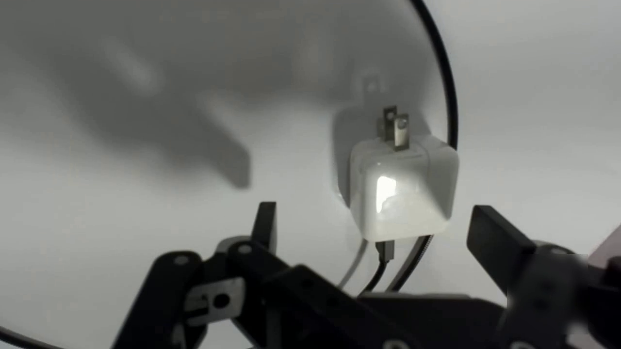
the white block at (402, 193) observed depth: 16.7 centimeters.
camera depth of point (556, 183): 21.3 centimeters.
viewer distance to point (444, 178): 16.8 centimeters.
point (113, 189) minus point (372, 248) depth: -4.4 centimeters.
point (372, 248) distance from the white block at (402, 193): 6.0 centimeters.
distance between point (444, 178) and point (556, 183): 9.6 centimeters.
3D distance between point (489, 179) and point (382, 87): 8.8 centimeters.
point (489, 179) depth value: 20.5 centimeters.
